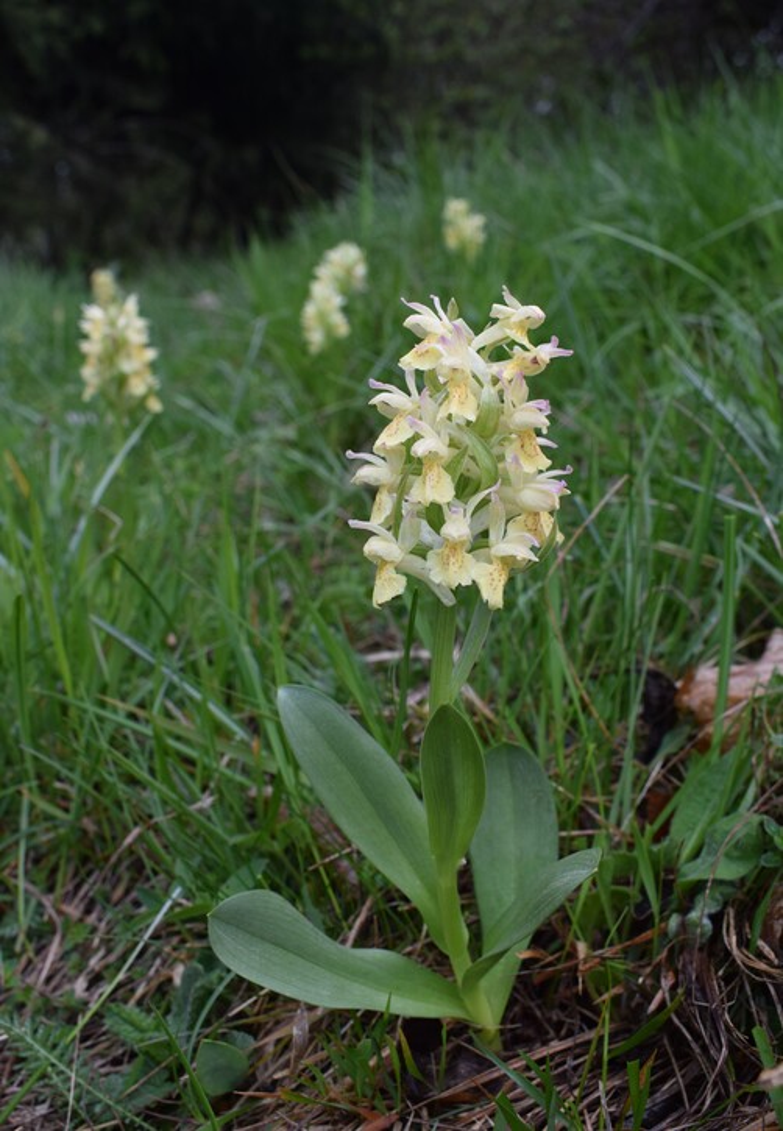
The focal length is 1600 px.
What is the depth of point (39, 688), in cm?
57.0
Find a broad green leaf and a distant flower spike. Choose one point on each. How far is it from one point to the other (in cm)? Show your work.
Broad green leaf: pixel (322, 963), depth ~ 41.9 cm
Distant flower spike: pixel (117, 348), depth ~ 77.4 cm
Difference in the image plane ~ 23.9 cm
Depth difference = 77.4 - 41.9 = 35.5 cm
Total distance = sqrt(difference in the image plane**2 + depth difference**2) = sqrt(23.9**2 + 35.5**2) = 42.8 cm
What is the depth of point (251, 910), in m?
0.412
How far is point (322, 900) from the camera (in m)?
0.490
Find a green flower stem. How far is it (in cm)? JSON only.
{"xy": [462, 953], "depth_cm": 43.1}
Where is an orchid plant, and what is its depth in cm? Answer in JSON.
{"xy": [471, 794], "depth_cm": 40.9}
